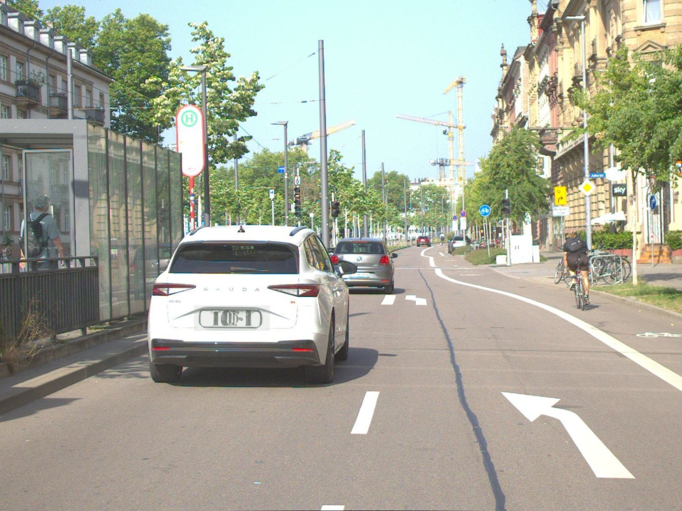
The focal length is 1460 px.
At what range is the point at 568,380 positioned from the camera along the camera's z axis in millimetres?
15455

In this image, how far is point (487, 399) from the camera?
1358 cm

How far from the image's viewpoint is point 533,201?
77.1 m

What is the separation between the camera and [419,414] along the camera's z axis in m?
12.4

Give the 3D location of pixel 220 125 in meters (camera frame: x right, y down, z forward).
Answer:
(-2.56, -2.75, 30.97)

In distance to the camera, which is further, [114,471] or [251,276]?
[251,276]

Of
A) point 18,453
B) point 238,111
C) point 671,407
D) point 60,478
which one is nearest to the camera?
point 60,478

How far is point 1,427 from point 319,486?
3787 millimetres

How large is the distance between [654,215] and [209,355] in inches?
2048

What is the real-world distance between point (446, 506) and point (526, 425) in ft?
11.4

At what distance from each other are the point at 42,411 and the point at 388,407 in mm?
3012

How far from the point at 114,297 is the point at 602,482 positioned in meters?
11.2

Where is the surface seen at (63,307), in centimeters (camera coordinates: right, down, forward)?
(-308, 57, 1625)

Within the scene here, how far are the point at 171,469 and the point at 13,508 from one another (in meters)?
1.60

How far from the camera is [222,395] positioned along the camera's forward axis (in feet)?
45.1

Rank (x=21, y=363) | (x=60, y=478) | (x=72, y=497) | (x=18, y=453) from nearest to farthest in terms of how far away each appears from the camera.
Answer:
(x=72, y=497) < (x=60, y=478) < (x=18, y=453) < (x=21, y=363)

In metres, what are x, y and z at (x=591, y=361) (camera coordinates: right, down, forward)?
(3.03, 1.28, 17.62)

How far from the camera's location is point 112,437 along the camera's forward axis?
1096 cm

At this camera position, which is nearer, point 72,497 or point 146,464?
point 72,497

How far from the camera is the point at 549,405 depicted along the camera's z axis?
13183mm

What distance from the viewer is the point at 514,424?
38.3ft

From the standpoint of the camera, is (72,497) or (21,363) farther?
(21,363)

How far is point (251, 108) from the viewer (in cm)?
3129
